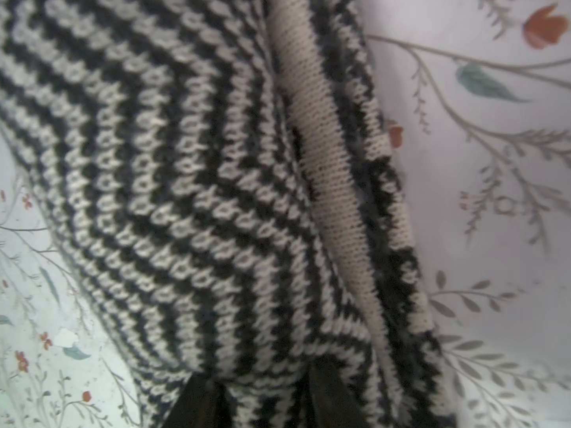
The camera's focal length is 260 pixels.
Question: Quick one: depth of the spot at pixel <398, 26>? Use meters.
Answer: around 0.104 meters

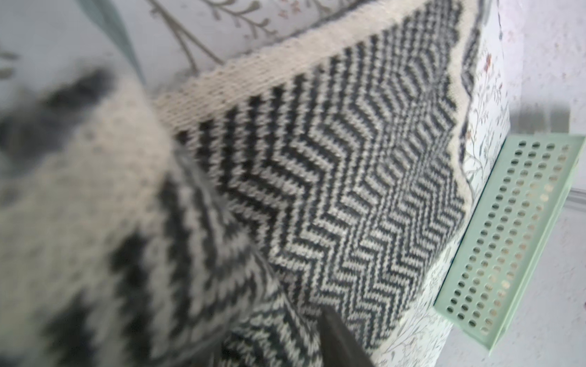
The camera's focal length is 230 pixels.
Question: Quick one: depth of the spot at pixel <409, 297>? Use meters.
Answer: around 0.222 meters

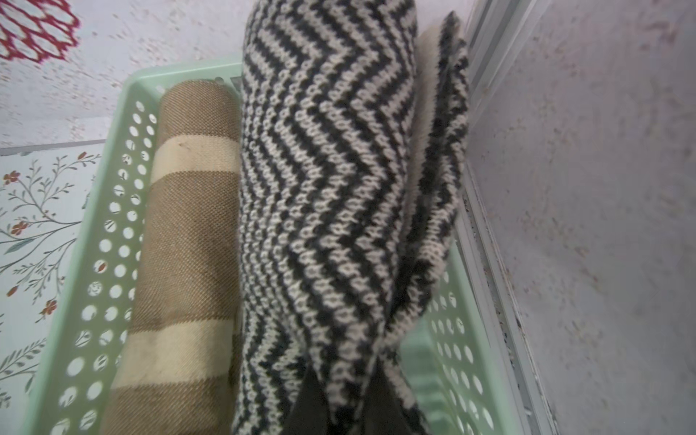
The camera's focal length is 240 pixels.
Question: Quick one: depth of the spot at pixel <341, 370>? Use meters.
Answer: around 0.061 meters

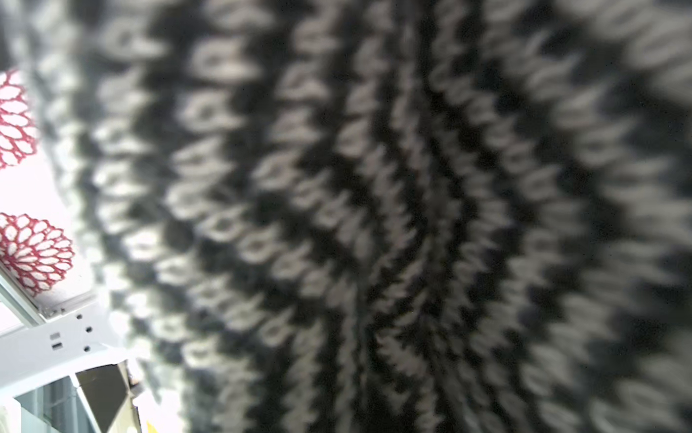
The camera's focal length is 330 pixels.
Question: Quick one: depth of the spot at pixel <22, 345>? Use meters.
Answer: around 0.279 meters

